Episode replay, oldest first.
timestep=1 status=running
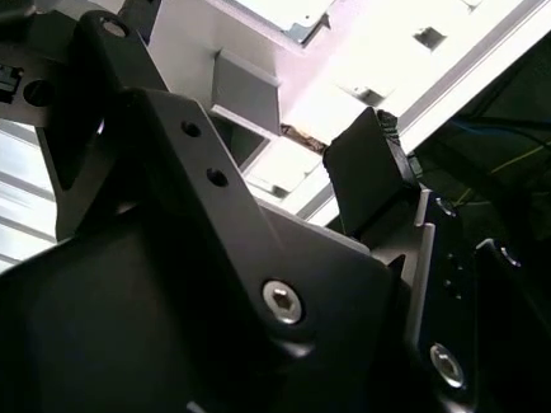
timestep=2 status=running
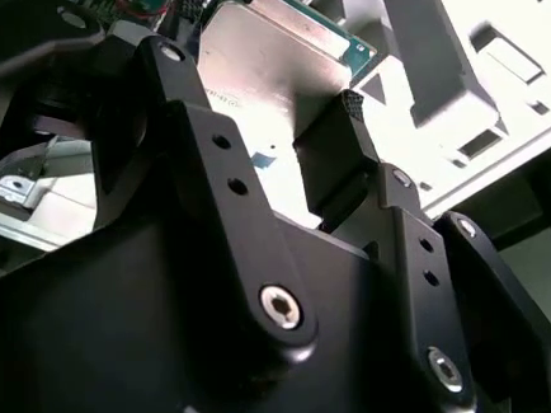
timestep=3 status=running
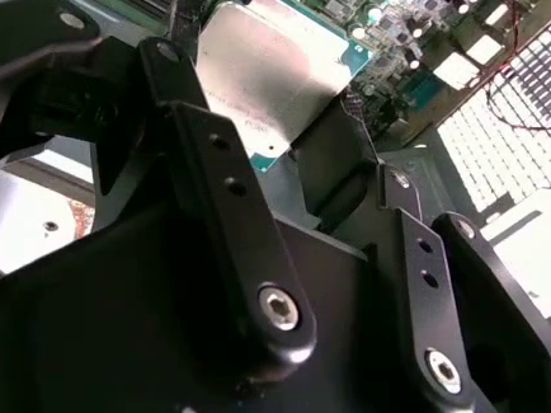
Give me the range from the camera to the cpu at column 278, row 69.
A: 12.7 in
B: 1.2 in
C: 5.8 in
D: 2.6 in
C: 5.8 in
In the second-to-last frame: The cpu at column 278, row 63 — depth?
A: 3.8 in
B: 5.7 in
B: 5.7 in
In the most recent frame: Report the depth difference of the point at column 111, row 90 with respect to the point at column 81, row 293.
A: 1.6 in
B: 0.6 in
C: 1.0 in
A: 1.6 in
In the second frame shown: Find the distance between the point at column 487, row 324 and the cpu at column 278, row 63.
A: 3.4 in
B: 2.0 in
A: 3.4 in
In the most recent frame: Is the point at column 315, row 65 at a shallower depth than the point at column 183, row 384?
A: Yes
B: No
B: No
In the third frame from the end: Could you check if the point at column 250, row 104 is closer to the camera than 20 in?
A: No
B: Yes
B: Yes
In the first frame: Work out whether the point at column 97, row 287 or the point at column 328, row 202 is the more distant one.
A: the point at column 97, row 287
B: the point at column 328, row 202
B: the point at column 328, row 202
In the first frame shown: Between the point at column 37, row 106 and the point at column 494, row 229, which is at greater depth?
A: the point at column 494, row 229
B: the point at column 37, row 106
A: the point at column 494, row 229
